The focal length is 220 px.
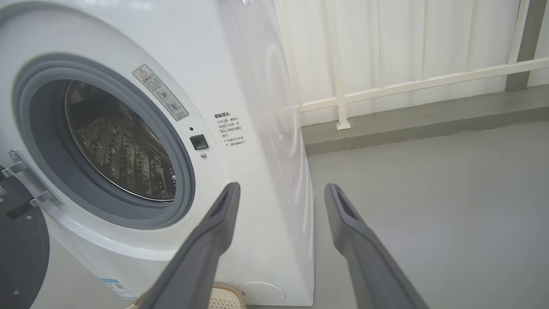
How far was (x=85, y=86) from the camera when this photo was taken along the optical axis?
19.01 inches

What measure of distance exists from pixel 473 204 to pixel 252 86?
0.762 metres

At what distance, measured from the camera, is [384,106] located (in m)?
1.231

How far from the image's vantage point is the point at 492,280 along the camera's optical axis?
426 mm

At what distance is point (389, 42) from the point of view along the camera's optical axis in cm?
104.6

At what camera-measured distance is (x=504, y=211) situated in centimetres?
56.6

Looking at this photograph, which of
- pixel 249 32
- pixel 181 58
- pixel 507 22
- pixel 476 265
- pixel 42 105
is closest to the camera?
pixel 181 58

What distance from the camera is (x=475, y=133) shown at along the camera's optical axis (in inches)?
37.50

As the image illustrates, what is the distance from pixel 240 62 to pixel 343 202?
228 mm

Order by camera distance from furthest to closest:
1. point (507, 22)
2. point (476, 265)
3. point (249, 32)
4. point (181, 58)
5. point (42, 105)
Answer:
point (507, 22)
point (476, 265)
point (42, 105)
point (249, 32)
point (181, 58)

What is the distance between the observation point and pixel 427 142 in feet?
3.240

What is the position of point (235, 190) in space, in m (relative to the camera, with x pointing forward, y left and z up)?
(0.100, 0.019, -0.017)

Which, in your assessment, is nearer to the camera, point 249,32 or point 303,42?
point 249,32

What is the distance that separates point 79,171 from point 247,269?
0.426 meters

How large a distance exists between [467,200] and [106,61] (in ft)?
3.091

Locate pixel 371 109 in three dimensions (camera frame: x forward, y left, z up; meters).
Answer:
(1.252, -0.559, 0.263)

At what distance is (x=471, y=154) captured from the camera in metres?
0.833

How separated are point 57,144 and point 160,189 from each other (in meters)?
0.312

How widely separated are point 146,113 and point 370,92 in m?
1.101

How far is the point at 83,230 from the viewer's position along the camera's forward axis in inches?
18.60

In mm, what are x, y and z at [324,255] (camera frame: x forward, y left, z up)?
(607, -149, -299)

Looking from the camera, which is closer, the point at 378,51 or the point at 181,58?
the point at 181,58

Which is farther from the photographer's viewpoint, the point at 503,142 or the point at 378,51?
the point at 378,51
